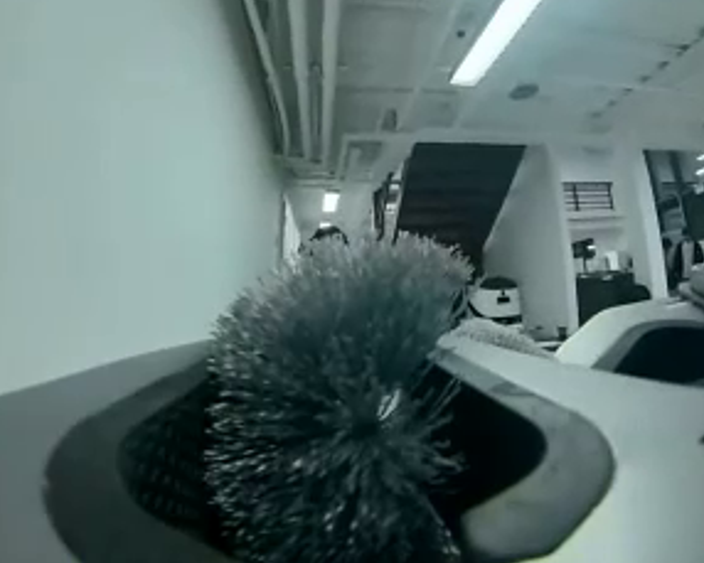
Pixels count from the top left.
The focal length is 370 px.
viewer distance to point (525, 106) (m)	3.0
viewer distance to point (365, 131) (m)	3.2
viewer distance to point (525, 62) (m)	2.3
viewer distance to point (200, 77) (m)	1.1
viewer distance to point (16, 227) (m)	0.4
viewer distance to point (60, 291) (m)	0.6
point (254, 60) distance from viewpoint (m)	2.0
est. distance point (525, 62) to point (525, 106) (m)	0.8
